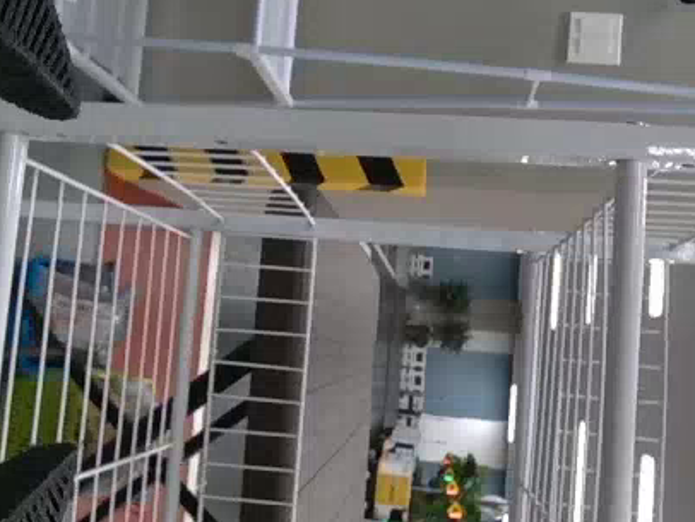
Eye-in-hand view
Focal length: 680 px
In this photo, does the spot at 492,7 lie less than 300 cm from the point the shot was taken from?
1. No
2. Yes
2
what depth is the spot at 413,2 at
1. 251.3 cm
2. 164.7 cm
2
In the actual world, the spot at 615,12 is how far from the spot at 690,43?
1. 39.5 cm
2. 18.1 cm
2
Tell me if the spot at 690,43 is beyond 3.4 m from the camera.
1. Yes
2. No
2
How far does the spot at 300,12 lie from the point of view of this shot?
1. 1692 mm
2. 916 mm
1
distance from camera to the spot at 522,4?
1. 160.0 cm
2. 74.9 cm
1
